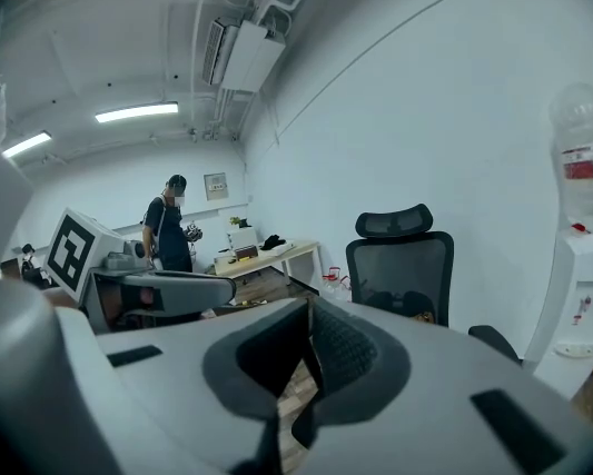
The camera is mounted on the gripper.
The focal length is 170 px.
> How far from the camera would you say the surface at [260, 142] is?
~95 in.
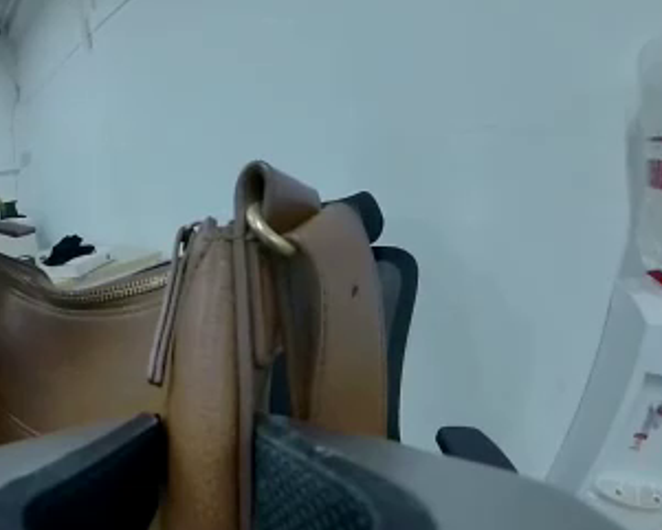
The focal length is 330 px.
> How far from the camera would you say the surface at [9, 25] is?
~66 in.
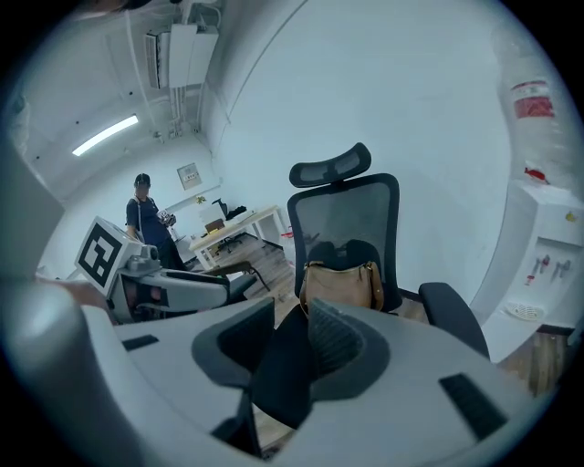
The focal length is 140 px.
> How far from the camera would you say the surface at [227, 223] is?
~51 in.
